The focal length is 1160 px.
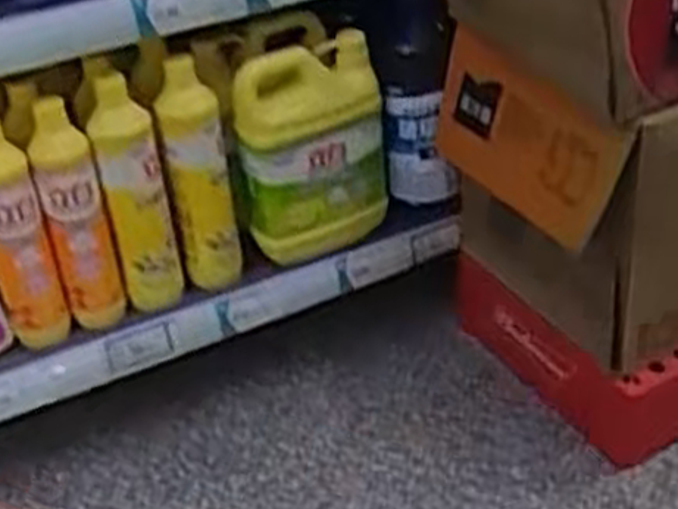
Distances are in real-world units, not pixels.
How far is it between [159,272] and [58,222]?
125mm

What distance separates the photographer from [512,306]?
1243 mm

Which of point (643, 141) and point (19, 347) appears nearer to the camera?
point (643, 141)

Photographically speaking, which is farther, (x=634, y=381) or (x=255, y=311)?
(x=255, y=311)

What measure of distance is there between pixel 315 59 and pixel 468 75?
6.02 inches

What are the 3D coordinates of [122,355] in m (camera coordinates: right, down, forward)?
(-0.219, 0.103, 1.201)

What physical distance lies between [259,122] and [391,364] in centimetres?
29.9

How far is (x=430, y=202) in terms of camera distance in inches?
49.95

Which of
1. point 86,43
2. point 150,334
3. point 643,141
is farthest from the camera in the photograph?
point 150,334

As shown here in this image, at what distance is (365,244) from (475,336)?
158 millimetres

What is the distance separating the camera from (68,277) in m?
1.140

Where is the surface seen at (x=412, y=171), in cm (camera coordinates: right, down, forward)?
(7.8, -8.9, 123.8)

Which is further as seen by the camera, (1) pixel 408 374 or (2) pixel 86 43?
(1) pixel 408 374

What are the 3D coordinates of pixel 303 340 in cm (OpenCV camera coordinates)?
(-3.8, 9.3, 125.4)

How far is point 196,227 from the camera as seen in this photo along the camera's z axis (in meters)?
1.184

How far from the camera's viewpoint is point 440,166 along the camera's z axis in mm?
1224

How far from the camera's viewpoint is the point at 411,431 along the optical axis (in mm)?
1236

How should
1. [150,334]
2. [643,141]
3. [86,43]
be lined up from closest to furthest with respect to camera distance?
[643,141], [86,43], [150,334]

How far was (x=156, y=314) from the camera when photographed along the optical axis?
119.5 centimetres

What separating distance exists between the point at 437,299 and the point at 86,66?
17.27 inches

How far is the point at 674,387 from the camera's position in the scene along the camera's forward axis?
110.8 cm

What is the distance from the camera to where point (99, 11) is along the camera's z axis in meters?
1.071

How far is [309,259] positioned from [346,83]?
0.191 meters
